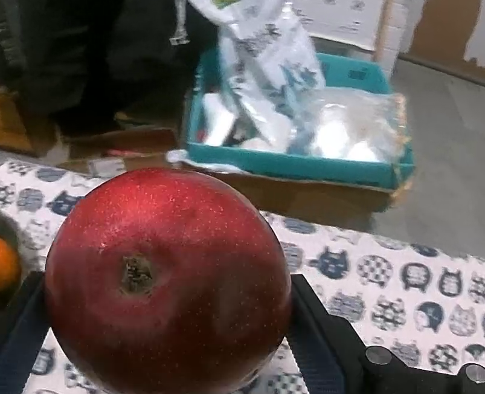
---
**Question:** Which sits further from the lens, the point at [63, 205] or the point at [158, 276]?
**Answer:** the point at [63, 205]

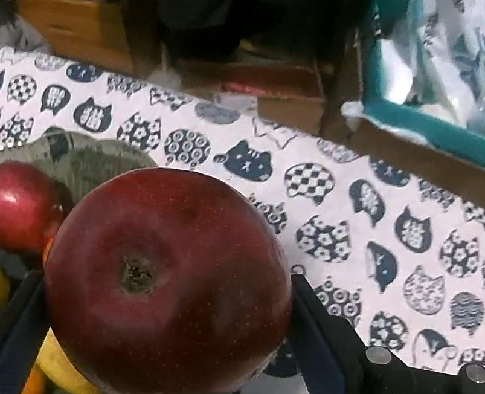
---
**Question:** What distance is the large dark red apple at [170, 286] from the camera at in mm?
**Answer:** 82 mm

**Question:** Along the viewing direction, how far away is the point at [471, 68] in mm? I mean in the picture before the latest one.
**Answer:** 1457 mm

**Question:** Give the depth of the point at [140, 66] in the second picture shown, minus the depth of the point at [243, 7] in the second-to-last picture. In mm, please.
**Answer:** 299 mm

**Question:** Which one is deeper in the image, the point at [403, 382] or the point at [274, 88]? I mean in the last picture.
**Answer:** the point at [274, 88]

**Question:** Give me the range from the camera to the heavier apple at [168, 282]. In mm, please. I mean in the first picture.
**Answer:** 82 mm

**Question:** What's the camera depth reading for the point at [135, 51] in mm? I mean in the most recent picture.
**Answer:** 747 mm

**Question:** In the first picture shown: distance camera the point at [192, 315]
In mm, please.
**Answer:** 82 mm

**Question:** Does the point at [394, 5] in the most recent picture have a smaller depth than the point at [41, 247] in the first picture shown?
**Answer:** no

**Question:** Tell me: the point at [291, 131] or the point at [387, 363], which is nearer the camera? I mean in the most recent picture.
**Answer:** the point at [387, 363]

